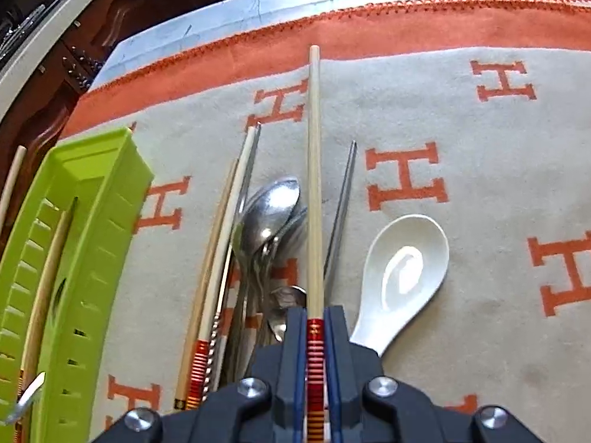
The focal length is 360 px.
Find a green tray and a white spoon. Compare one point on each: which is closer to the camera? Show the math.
Green tray: at (61, 405), depth ~ 16.1 cm
White spoon: at (408, 259), depth ~ 18.2 cm
Depths: 16.1 < 18.2
Closer: green tray
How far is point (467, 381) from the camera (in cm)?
14.8
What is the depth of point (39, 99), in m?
0.43
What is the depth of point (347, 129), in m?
0.24
